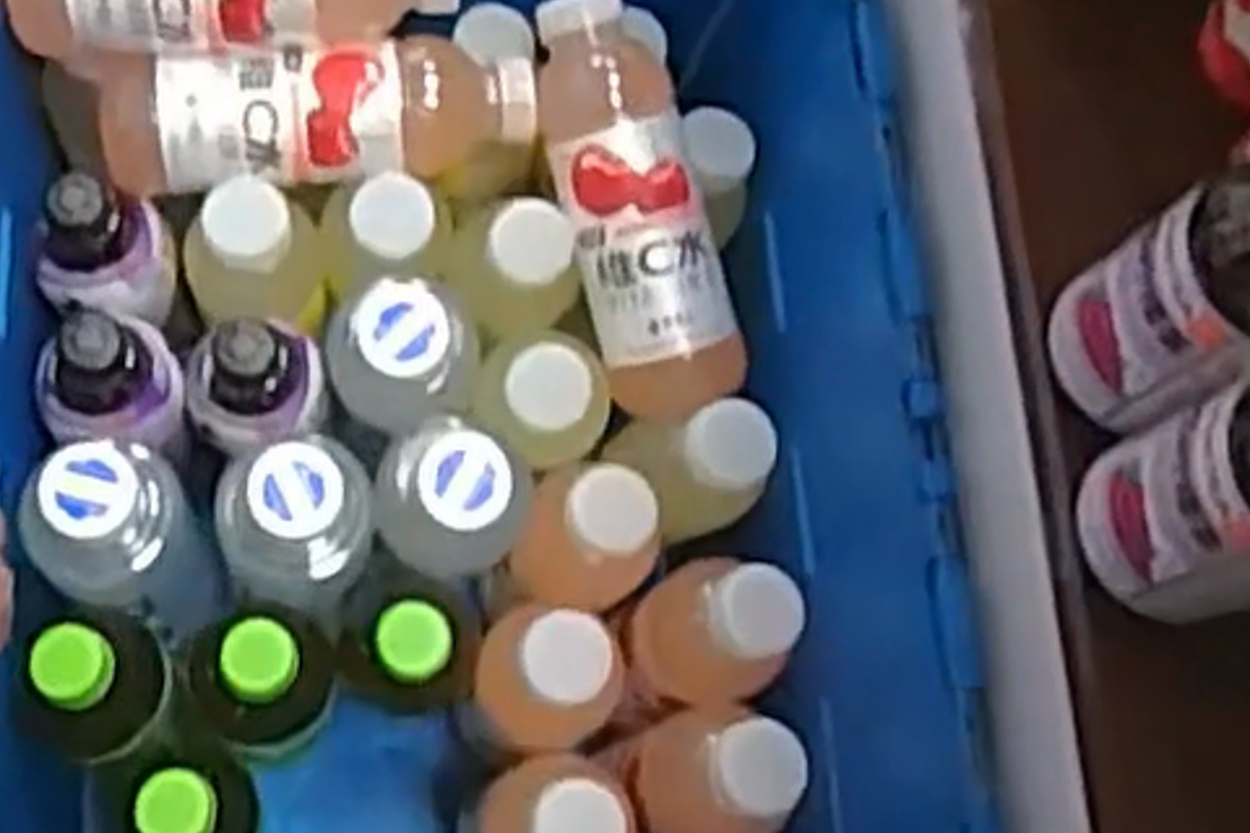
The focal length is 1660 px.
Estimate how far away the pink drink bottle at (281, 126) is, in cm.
78.5
